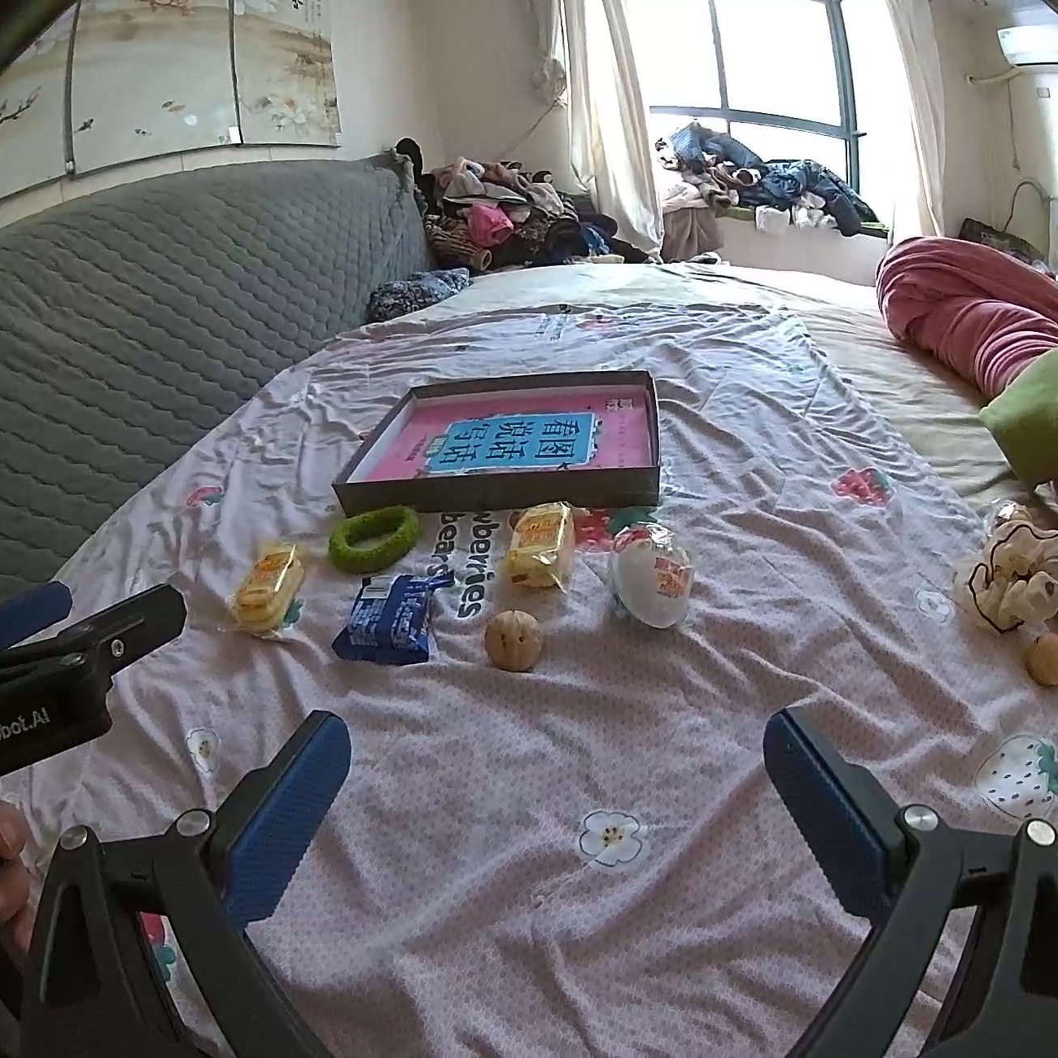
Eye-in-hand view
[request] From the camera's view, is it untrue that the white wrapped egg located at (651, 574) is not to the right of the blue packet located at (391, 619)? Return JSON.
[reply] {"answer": "yes"}
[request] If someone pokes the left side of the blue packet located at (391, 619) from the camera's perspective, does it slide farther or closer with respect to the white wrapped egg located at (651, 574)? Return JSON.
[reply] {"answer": "closer"}
